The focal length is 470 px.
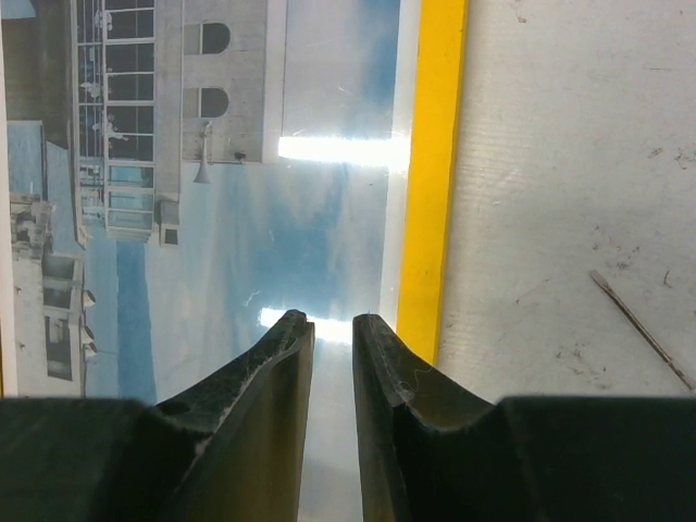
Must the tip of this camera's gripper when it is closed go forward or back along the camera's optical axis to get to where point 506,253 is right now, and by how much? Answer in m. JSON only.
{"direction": "forward", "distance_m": 0.086}

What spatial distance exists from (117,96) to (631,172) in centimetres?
28.6

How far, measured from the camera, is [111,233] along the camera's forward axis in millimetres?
307

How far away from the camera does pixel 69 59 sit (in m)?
0.294

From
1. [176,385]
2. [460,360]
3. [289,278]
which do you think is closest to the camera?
[460,360]

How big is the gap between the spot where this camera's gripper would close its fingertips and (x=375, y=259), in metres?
0.108

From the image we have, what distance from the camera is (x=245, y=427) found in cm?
6.2

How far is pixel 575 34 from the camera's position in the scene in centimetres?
21.4

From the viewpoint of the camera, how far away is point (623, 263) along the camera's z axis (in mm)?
220

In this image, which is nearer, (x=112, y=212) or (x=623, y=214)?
(x=623, y=214)

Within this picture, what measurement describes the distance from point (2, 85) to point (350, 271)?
0.277 meters

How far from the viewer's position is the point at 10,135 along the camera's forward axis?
323 mm

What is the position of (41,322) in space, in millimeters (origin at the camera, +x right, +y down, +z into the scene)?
(-223, 45, 336)

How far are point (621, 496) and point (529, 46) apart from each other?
23.3 cm

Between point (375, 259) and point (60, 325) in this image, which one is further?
point (60, 325)

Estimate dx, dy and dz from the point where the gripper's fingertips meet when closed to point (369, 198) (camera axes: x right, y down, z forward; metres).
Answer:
(0.017, -0.051, 0.101)

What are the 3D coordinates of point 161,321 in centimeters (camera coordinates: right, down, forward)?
(-12.0, 3.9, 30.1)

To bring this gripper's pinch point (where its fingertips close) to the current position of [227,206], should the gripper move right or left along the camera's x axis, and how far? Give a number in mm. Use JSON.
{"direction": "left", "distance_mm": 64}

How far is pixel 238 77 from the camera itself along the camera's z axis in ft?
0.856

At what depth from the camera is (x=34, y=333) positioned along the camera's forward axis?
0.340 m

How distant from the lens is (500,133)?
229mm

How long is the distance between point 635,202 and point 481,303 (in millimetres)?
84

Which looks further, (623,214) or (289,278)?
(289,278)

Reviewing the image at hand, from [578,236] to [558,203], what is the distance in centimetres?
1.8

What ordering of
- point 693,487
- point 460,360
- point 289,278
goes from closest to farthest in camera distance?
1. point 693,487
2. point 460,360
3. point 289,278

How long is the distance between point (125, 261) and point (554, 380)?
265 millimetres

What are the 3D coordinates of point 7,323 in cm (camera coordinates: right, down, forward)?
(-25.8, 4.7, 35.0)
